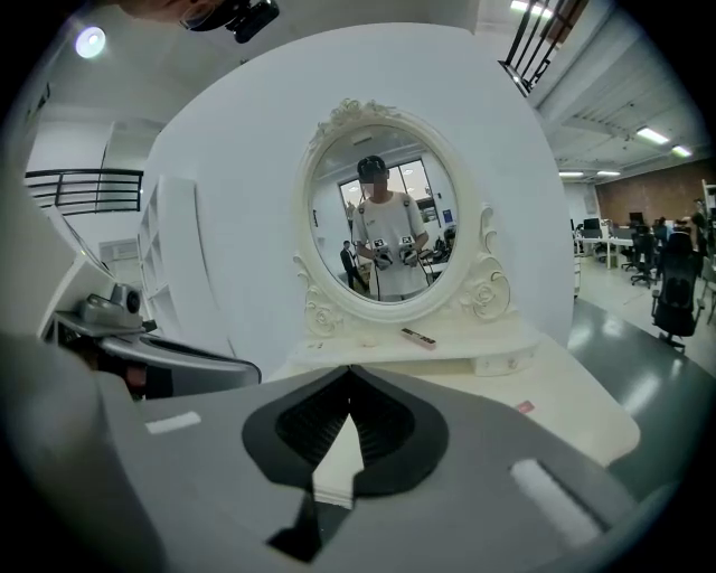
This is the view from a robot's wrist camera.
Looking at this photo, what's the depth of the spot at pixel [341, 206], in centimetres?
52.1 cm
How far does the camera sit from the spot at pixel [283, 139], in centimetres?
51.7 cm
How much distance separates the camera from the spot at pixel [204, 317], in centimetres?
79.1 cm
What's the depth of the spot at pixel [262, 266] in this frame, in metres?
0.682 m
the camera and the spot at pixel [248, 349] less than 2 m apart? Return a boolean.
True
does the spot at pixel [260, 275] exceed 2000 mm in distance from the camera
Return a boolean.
False
